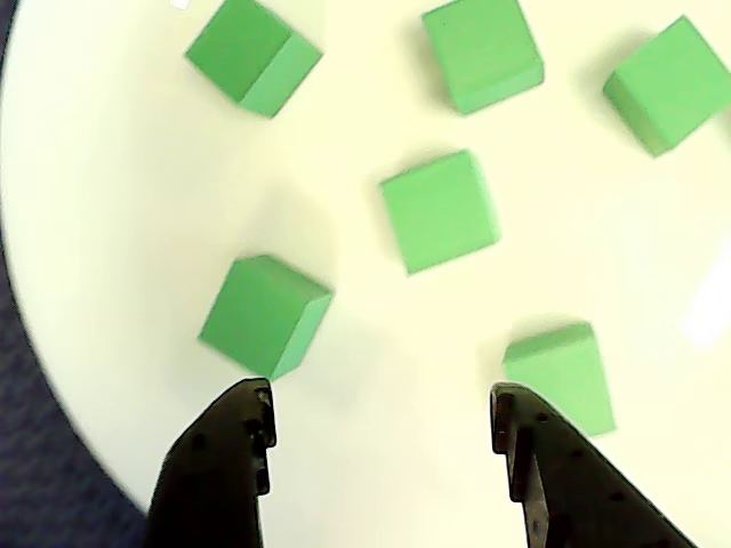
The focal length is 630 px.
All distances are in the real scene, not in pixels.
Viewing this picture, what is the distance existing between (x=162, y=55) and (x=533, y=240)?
0.142m

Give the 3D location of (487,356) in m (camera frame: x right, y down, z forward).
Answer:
(0.021, 0.024, 0.174)

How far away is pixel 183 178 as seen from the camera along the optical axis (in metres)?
0.192

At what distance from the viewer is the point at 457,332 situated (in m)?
0.176

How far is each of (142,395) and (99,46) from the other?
13.3 centimetres

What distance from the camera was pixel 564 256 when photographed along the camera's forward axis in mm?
170

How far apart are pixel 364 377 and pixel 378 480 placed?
3.2 cm

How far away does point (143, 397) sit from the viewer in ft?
0.638

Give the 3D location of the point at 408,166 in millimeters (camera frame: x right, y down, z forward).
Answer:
(-1, -30, 179)

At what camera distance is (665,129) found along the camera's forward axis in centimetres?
14.3

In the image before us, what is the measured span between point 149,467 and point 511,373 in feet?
0.429

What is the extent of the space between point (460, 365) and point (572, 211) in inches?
2.11

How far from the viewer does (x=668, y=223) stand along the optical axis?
0.164m

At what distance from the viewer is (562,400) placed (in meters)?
0.161

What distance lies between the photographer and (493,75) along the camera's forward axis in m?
0.152

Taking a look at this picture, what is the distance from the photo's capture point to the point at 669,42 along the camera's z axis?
14.1 centimetres

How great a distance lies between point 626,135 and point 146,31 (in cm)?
16.9

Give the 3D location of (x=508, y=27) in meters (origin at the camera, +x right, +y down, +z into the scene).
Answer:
(0.025, -0.063, 0.149)
